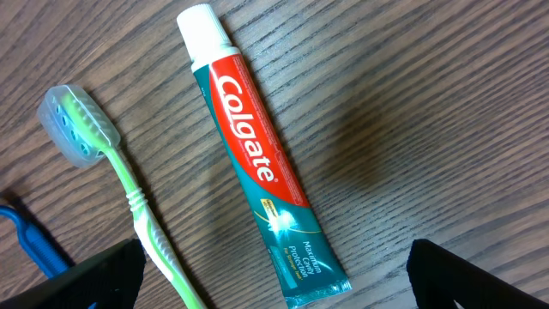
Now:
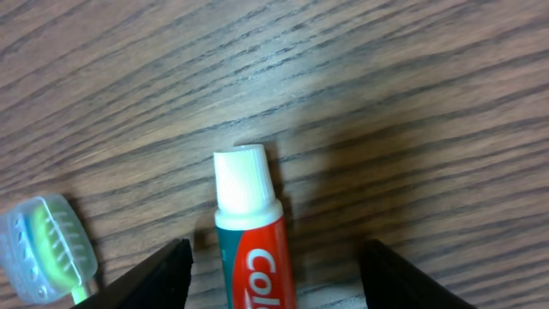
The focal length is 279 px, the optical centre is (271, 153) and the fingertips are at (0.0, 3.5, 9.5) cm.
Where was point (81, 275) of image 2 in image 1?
[110, 140]
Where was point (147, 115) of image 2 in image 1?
[125, 5]
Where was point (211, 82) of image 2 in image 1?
out of view
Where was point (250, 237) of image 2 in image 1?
[215, 67]
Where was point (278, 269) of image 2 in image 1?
[244, 90]
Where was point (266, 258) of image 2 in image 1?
[232, 83]
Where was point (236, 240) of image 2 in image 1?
[206, 74]
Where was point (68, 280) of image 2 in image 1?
[100, 143]
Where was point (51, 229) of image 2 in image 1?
[79, 107]
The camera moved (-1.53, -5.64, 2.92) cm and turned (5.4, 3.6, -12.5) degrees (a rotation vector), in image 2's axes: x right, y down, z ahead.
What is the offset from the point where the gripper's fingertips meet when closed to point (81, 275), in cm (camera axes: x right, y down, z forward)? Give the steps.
Same point in image 1: (110, 140)
Lens distortion: small
Corrected for the turn = (110, 140) rotated by (-5.4, -3.6, 12.5) degrees = (91, 128)
Disparity in y = 128 - 275 = -147 px
Pixels from centre = 128 - 153 = -25 px
Depth = (focal length * move down - pixels from centre * move ahead) / disparity = (279 * (-5.64) - (-25) * 2.92) / (-147) = (-1573.56 - (-73)) / (-147) = -1500.56 / (-147) = 10.2 cm
Right of the camera: about -7.1 cm
Down from the camera: about 4.5 cm
Offset = (right, down, depth) - fingertips = (-7.1, 4.5, 10.2) - (0.0, 3.5, 9.5) = (-7.1, 1.0, 0.7) cm
Between the fingers? no
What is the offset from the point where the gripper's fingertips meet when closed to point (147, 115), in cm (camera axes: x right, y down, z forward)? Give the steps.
Same point in image 1: (125, 5)
Lens distortion: small
Corrected for the turn = (125, 5) rotated by (-5.4, -3.6, 12.5) degrees = (143, 4)
Disparity in y = 4 - 115 = -111 px
Pixels from centre = 4 - 153 = -149 px
Depth = (focal length * move down - pixels from centre * move ahead) / disparity = (279 * (-5.64) - (-149) * 2.92) / (-111) = (-1573.56 - (-435.08)) / (-111) = -1138.48 / (-111) = 10.3 cm
Right of the camera = (x - centre x) * depth / focal length = (147 - 271) * 10.3 / 279 = -4.6 cm
Down from the camera = (y - centre y) * depth / focal length = (115 - 153) * 10.3 / 279 = -1.4 cm
Offset = (right, down, depth) - fingertips = (-4.6, -1.4, 10.3) - (0.0, 3.5, 9.5) = (-4.6, -4.9, 0.8) cm
Between the fingers? no
